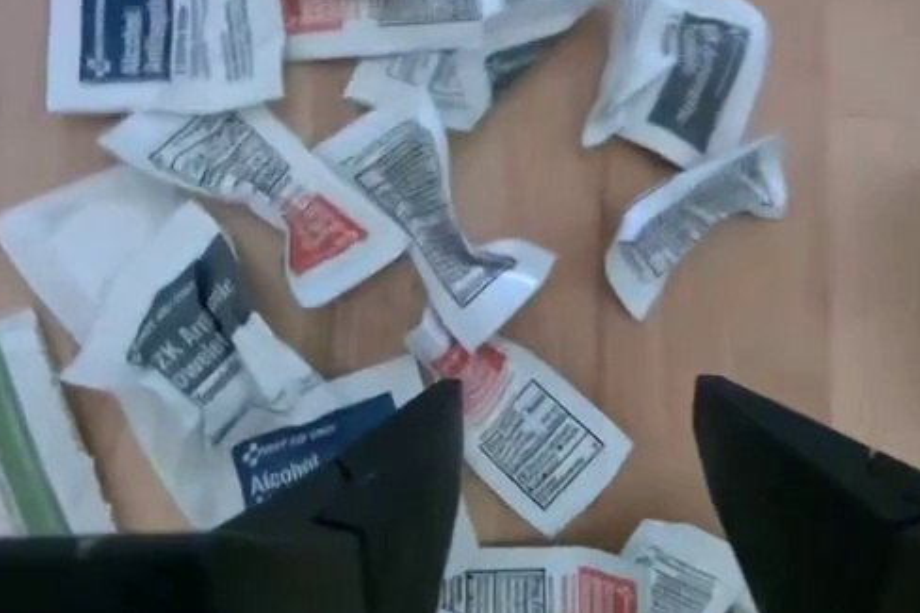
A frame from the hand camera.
Which way should the white packet located at [166, 36] be pushed to move it toward the middle of the photo, left or right?
Answer: Right.
With the gripper at the image centre, which of its sides is less likely to bump the green-striped strip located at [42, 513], right or left?
Answer: Right.
Which way, left or right, should the robot turn its wrist to bring the green-striped strip to the middle of the picture?
Answer: Left.
